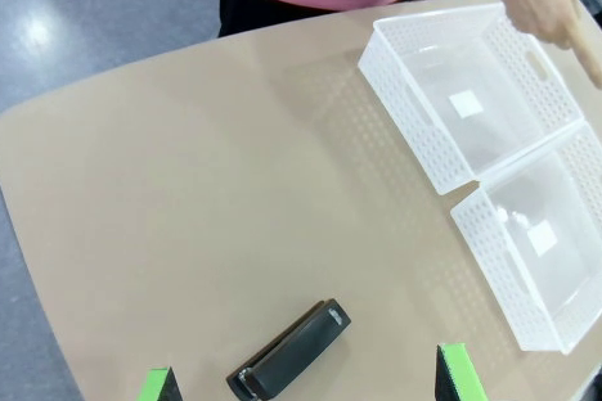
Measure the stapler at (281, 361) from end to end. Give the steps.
Actual size ≈ 12.1 cm
Opposite edges: (238, 397), (344, 311)
Size in pixels = √((344 − 238)² + (397 − 311)²) = 136 px
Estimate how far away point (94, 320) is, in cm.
38.9
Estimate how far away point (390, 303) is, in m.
0.468
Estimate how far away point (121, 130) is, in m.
0.448
